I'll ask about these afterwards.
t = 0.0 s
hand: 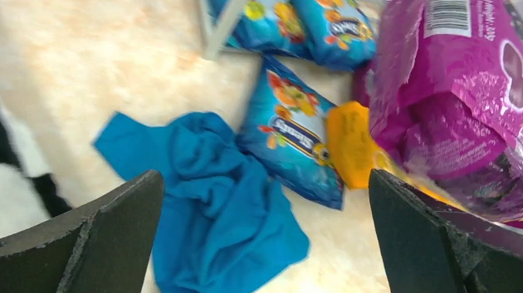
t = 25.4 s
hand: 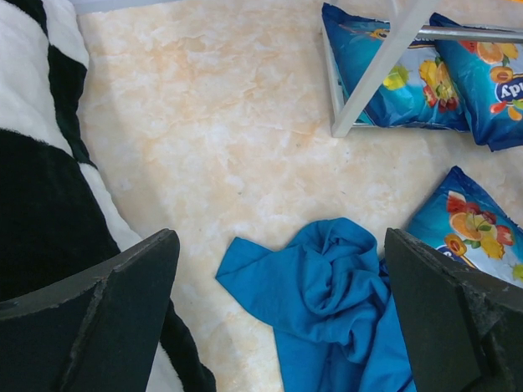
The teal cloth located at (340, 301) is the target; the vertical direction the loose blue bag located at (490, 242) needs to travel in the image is down.
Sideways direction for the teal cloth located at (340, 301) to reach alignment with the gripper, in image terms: left.
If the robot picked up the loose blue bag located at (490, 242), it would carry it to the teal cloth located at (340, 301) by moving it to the left in the frame.
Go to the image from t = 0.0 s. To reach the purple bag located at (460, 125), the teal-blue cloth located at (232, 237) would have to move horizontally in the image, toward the right.
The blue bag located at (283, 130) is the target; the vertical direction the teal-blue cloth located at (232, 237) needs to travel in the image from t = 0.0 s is up.
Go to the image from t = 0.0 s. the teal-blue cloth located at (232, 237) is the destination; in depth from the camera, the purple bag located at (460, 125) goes farther
